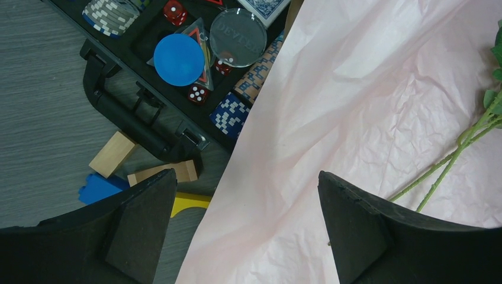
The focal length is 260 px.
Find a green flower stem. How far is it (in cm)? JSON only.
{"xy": [485, 116], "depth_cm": 34.4}
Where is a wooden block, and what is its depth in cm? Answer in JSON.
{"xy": [119, 147], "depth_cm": 28.2}
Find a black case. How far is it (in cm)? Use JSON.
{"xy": [112, 54], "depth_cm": 24.8}
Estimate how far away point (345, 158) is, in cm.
33.2
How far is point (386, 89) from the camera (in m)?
0.32
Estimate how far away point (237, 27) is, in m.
0.25
